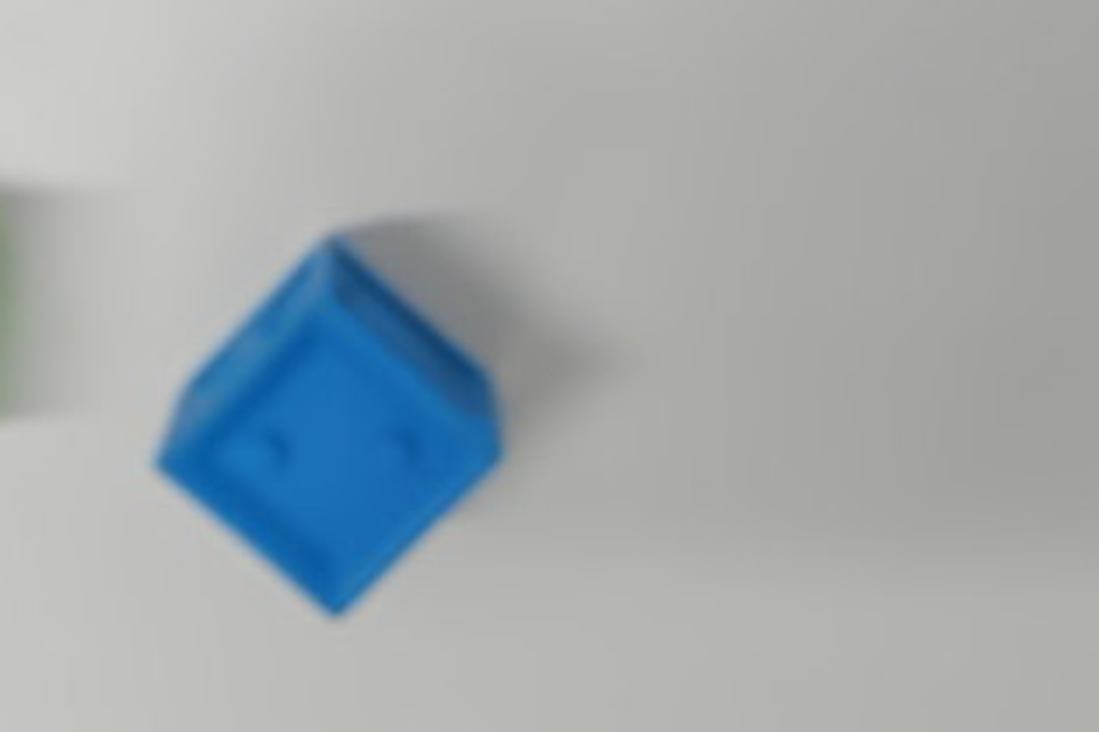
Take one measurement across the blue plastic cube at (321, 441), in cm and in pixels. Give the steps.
True span: about 6.4 cm
Opposite edges: (235, 532), (432, 327)
Span in pixels = sqrt((432 - 235)^2 + (532 - 327)^2) = 284 px
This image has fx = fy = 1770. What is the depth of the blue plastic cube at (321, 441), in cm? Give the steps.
Depth = focal length * true span / span in pixels = 1770 * 6.4 / 284 = 39.9 cm
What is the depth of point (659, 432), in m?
0.424
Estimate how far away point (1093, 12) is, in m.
0.397
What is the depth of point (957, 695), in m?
0.440
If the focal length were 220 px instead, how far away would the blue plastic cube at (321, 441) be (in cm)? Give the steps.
Depth = focal length * true span / span in pixels = 220 * 6.4 / 284 = 5.0 cm
